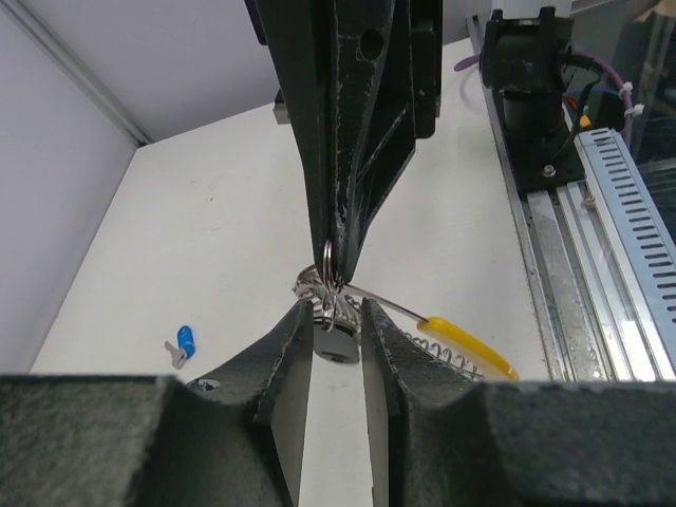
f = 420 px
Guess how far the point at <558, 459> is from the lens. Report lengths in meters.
I'd say 0.030 meters.

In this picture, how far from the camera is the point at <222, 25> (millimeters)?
Somewhere near 727 millimeters.

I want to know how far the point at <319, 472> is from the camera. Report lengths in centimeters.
Estimated at 37.9 centimeters.

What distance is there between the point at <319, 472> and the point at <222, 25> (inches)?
Just about 28.6 inches.

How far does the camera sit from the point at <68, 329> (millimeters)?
Roughly 637 millimeters from the viewpoint.

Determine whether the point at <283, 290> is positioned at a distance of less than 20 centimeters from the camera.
no

